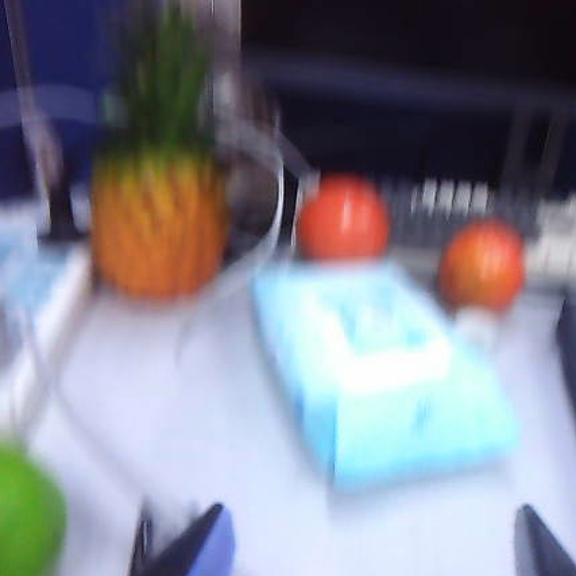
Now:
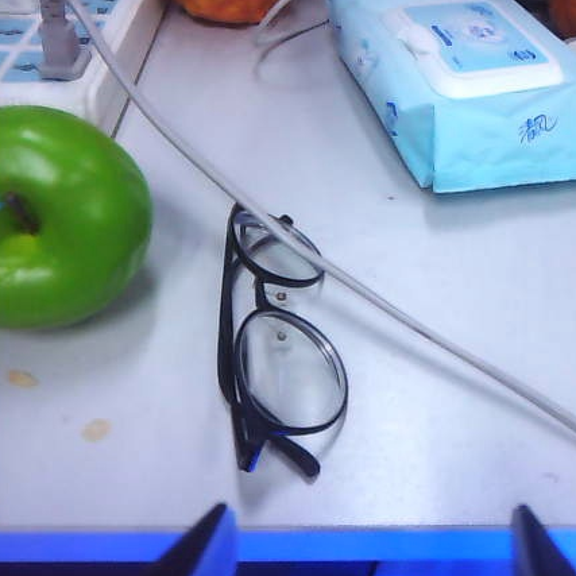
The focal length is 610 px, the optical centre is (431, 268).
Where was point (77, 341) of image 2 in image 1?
out of view
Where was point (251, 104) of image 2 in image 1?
[170, 382]
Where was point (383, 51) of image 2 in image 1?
[296, 342]
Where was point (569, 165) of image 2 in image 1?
[456, 448]
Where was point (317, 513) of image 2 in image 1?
out of view
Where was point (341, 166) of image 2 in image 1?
[251, 448]
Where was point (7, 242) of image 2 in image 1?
out of view
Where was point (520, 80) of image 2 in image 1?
[413, 370]
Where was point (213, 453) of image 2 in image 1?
out of view
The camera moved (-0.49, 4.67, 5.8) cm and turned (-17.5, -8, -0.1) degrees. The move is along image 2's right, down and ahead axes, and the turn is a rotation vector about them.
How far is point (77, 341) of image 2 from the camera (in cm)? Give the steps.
Match in image 1: out of view, so can't triangulate
Depth by eye ≈ 24.5 cm
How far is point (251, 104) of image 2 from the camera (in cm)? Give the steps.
Match in image 1: (170, 382)
Lens distortion: small
With the camera's turn undone = (170, 382) rotated by (17.5, 8, 0.1) degrees = (268, 192)
Disparity in y = 192 - 104 = 88 px
Pixels from centre = 192 - 268 = -76 px
Depth = (focal length × move down - pixels from centre × move ahead) / disparity = (610 × 4.67 - (-76) × 5.8) / 88 = (2848.7 - (-440.8)) / 88 = 3289.5 / 88 = 37.4 cm
